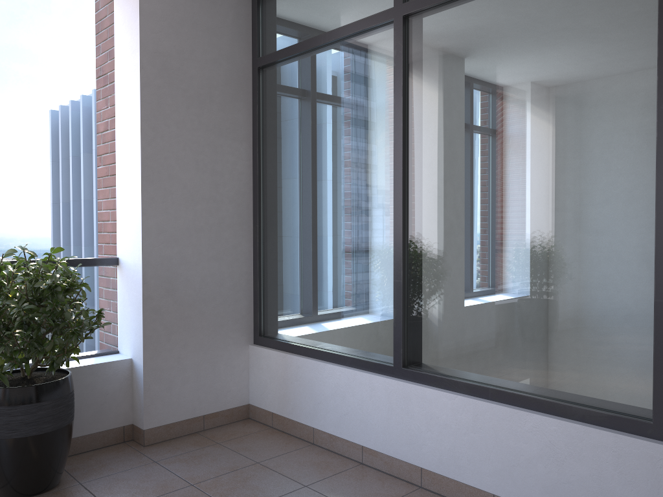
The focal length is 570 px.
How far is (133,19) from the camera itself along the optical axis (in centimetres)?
336

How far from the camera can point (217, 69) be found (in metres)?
3.66

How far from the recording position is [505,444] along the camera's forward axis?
8.14 feet

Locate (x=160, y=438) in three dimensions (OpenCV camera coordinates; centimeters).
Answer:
(-102, 114, 344)

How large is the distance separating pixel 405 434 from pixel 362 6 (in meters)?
2.28

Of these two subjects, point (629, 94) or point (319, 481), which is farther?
point (319, 481)

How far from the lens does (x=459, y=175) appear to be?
2.70 meters

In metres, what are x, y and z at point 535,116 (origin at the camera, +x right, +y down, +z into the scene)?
(0.86, -0.56, 2.42)

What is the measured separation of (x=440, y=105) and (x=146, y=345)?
2.13 m

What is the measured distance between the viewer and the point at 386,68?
3.01m

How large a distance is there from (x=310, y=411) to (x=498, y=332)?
136 centimetres

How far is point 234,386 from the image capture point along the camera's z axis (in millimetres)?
3795

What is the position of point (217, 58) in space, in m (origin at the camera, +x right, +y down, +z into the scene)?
(-0.72, -1.21, 3.66)

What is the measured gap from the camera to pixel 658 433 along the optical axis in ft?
6.82

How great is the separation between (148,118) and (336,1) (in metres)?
1.28

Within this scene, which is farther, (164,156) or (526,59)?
(164,156)

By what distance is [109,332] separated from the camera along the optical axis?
11.7ft

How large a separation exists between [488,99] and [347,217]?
1.04 meters

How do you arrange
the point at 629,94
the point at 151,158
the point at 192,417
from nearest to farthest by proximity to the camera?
the point at 629,94 < the point at 151,158 < the point at 192,417

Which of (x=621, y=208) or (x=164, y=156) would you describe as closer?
(x=621, y=208)

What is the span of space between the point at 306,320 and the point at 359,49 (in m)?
1.61

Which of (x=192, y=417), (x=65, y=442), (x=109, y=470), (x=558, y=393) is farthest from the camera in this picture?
(x=192, y=417)

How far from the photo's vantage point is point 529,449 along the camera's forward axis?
2403mm
